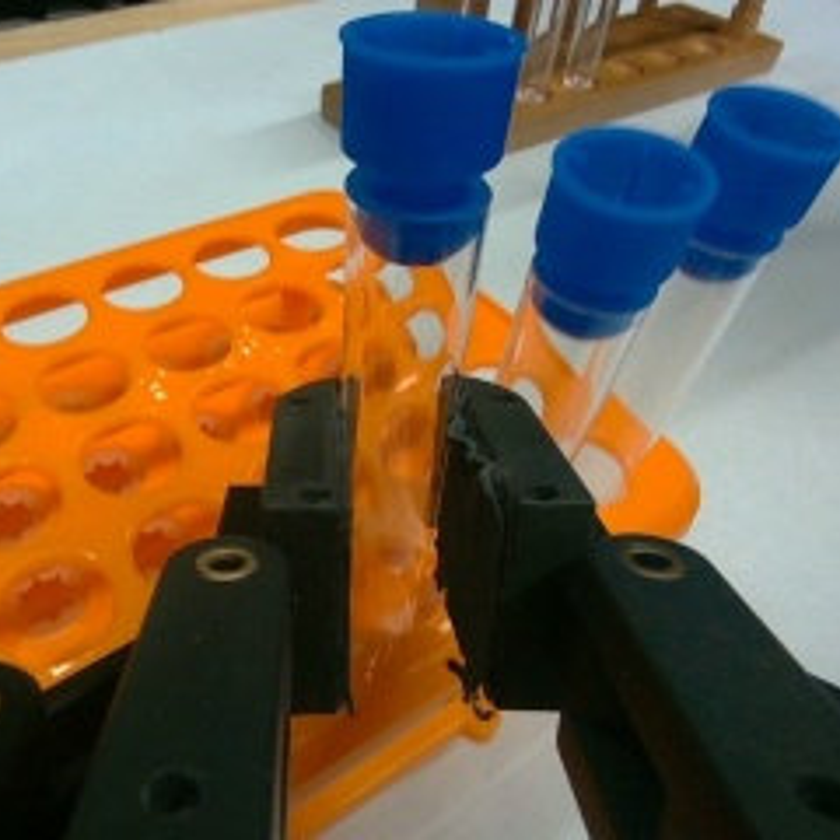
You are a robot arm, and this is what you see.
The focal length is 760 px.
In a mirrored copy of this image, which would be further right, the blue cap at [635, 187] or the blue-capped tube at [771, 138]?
the blue cap

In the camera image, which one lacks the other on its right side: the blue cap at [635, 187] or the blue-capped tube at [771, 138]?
the blue-capped tube

